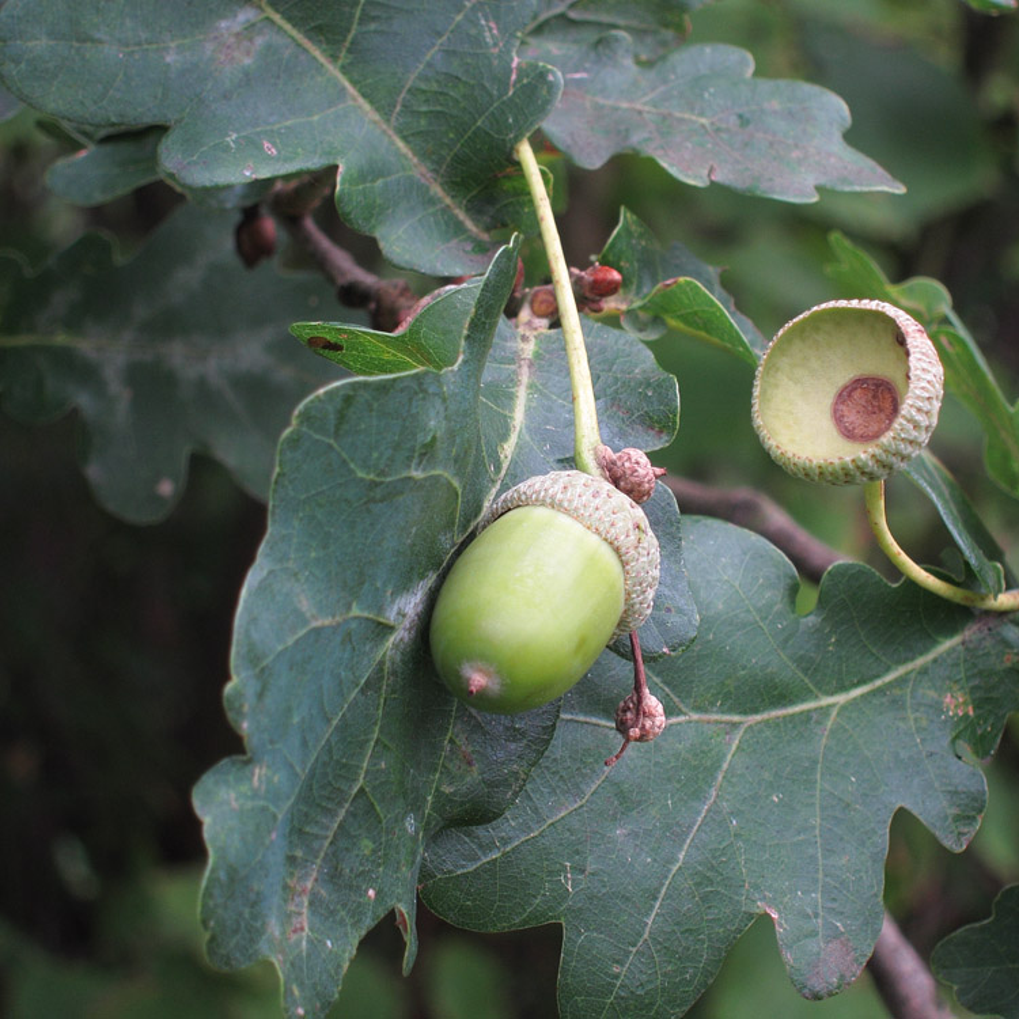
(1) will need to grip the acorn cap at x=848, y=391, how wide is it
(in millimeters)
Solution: 17
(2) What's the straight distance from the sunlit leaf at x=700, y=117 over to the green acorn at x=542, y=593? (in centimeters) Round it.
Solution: 7
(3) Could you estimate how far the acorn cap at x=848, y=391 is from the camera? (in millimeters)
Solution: 147
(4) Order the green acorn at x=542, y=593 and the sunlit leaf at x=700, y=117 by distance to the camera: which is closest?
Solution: green acorn
